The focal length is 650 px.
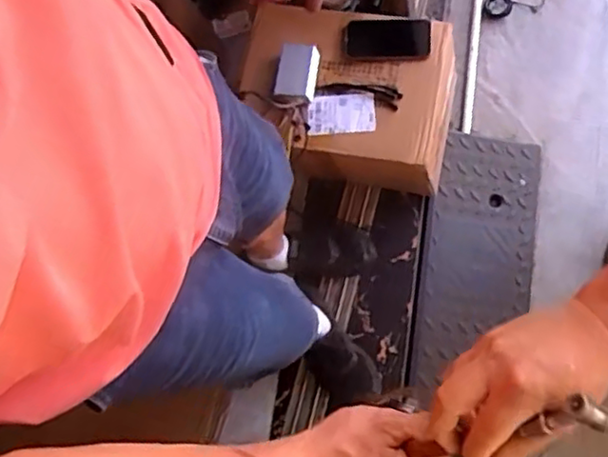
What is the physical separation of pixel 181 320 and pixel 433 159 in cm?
67.4

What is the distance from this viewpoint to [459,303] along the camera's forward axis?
1.402m

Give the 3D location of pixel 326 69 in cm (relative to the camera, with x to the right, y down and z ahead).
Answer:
(4.7, -30.2, 121.6)

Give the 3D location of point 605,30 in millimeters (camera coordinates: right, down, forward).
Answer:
(746, -489, 1478)

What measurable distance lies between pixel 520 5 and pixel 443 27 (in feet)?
1.444

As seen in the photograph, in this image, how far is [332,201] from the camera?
1.449 metres

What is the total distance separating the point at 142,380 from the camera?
0.633 meters

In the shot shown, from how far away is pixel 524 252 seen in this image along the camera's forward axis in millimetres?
1409

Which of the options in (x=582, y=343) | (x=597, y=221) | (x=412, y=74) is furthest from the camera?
(x=597, y=221)

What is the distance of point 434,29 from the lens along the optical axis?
1.178 metres

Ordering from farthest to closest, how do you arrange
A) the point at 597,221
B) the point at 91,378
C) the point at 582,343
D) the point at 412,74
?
1. the point at 597,221
2. the point at 412,74
3. the point at 91,378
4. the point at 582,343

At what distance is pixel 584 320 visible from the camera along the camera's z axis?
436mm

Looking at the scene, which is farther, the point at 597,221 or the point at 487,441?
the point at 597,221

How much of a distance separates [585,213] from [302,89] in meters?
0.703

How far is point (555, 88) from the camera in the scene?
142.1cm

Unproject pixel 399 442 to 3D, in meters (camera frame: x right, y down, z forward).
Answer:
(0.080, 0.172, 0.533)

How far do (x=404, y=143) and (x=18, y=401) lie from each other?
2.627ft

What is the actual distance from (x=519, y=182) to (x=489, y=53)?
326 mm

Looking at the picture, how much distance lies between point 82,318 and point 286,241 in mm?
929

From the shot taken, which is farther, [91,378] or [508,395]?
[91,378]

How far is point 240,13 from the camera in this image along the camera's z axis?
1553 millimetres

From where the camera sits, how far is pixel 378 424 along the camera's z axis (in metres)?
0.531

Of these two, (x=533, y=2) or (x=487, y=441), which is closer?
(x=487, y=441)
